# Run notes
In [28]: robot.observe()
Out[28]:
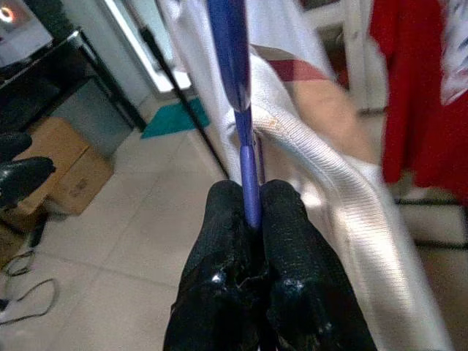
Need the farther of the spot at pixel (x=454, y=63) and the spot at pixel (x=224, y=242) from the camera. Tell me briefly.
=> My answer is the spot at pixel (x=454, y=63).
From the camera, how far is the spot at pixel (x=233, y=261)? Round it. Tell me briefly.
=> Roughly 6 centimetres from the viewpoint.
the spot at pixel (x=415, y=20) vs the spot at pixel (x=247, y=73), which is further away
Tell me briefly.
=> The spot at pixel (x=415, y=20), by depth.
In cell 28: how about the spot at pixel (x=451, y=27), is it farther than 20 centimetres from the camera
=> yep
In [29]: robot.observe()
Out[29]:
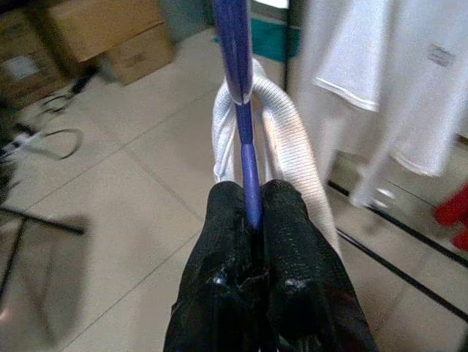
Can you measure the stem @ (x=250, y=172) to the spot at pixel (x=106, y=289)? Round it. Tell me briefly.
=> Approximately 97 centimetres.
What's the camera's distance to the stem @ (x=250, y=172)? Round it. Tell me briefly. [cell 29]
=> I'd estimate 9 centimetres.
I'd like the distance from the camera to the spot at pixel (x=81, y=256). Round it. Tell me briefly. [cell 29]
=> Roughly 98 centimetres from the viewpoint.
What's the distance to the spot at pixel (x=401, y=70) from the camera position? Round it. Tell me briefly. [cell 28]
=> Looks like 59 centimetres.
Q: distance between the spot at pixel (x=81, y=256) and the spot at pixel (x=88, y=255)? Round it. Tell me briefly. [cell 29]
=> I get 2 centimetres.
